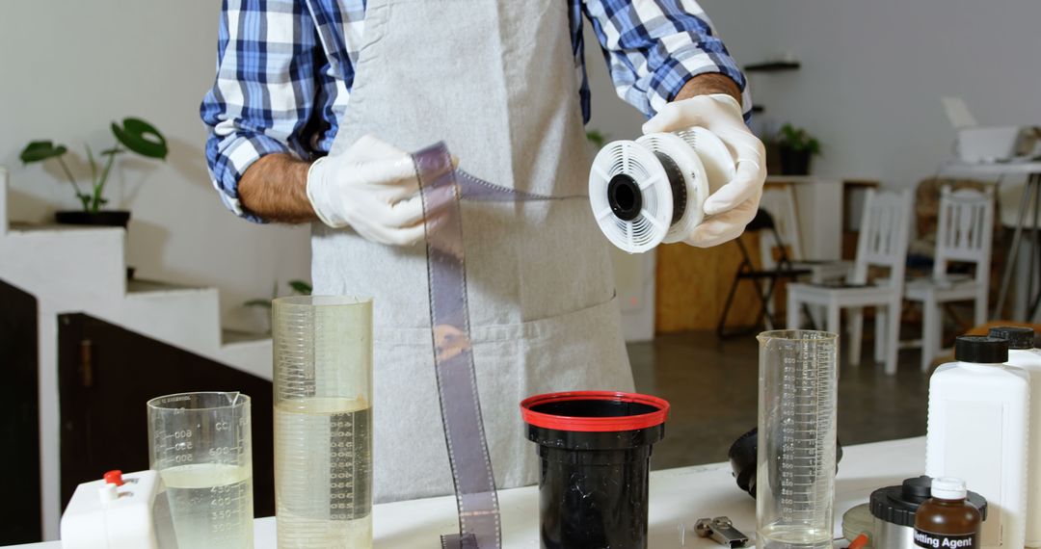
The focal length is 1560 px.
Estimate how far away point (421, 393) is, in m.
1.383
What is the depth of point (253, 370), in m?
2.942
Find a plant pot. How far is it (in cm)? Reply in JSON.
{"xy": [93, 218], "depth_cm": 301.8}
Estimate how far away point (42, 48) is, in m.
3.033
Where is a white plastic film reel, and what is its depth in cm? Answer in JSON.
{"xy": [655, 186], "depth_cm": 115.3}
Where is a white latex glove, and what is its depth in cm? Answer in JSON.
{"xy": [740, 148], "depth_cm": 126.1}
